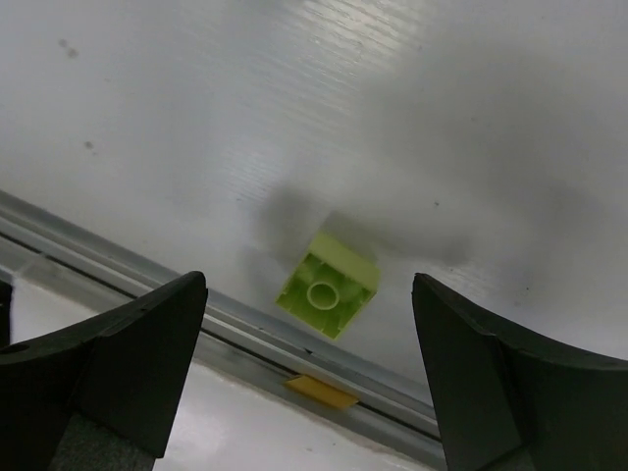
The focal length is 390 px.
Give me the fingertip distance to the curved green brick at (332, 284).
11 mm
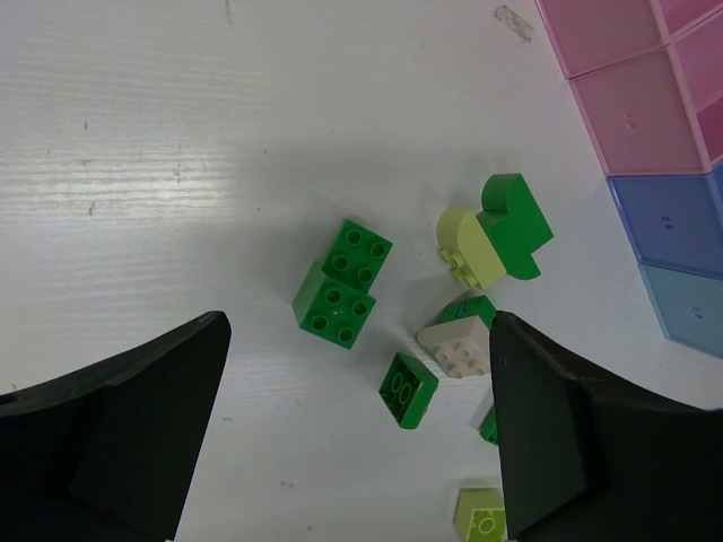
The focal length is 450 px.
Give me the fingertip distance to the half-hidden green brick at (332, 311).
85 mm
